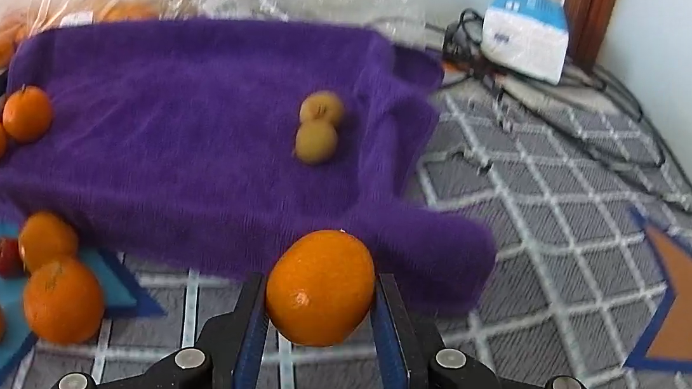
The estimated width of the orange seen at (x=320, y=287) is 0.029 metres.
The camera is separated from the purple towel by 0.227 metres.
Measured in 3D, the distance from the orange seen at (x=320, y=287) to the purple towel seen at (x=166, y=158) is 0.164 metres.
